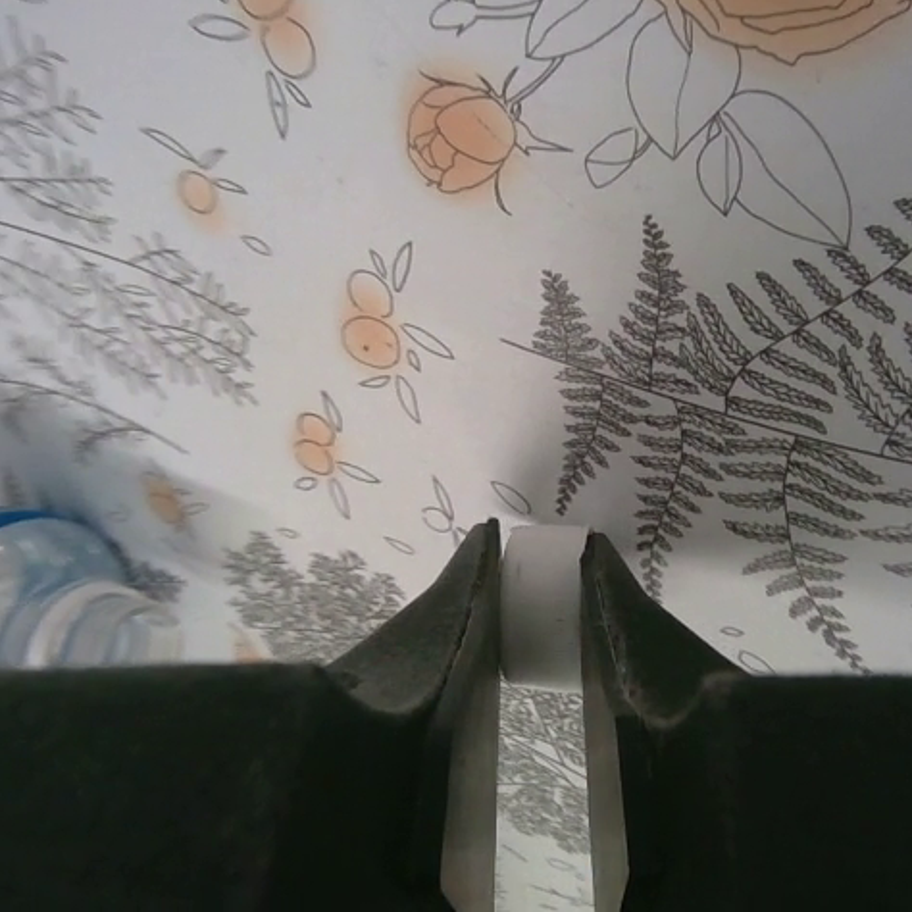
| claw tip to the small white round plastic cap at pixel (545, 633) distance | 2.1cm |
